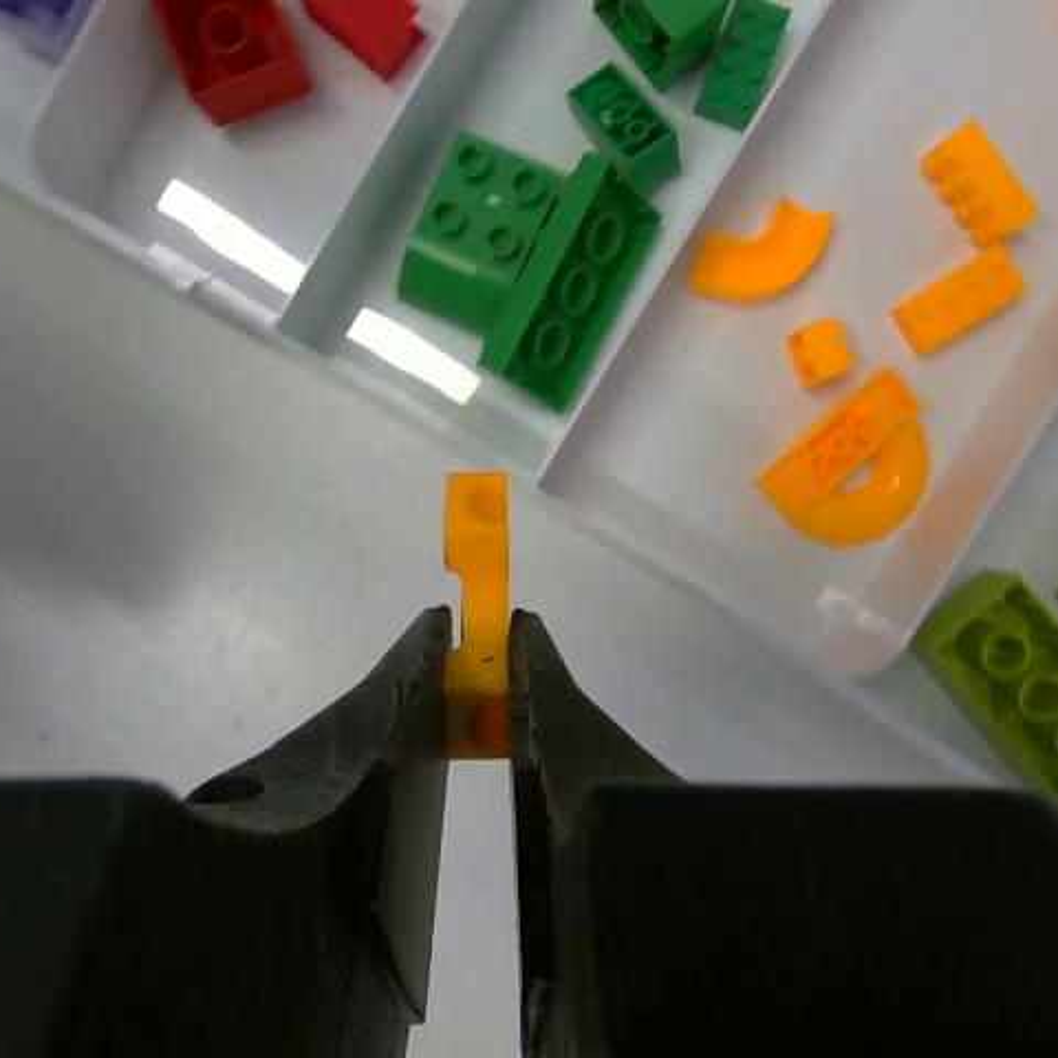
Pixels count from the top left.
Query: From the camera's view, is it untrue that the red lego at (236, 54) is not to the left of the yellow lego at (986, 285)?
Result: yes
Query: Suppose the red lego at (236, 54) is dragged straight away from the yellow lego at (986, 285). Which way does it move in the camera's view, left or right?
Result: left
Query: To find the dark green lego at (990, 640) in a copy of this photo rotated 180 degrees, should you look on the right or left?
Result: left
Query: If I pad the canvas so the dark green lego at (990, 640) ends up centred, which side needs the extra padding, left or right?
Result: right
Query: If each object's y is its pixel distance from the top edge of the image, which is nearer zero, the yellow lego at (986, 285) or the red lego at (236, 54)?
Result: the red lego
